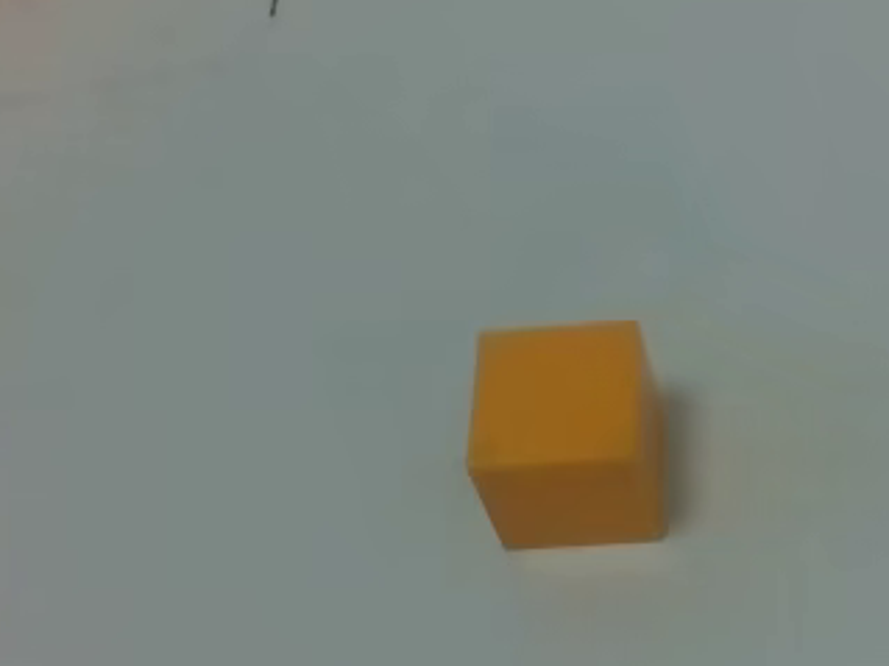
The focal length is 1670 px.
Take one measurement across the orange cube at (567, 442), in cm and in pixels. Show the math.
Real size: about 5.4 cm
Endpoints: (561, 326), (573, 543)
Size in the image = sqrt((573 - 561)^2 + (543 - 326)^2) = 217 px
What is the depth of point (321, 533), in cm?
43.4
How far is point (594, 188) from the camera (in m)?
0.484
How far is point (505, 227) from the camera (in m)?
0.484
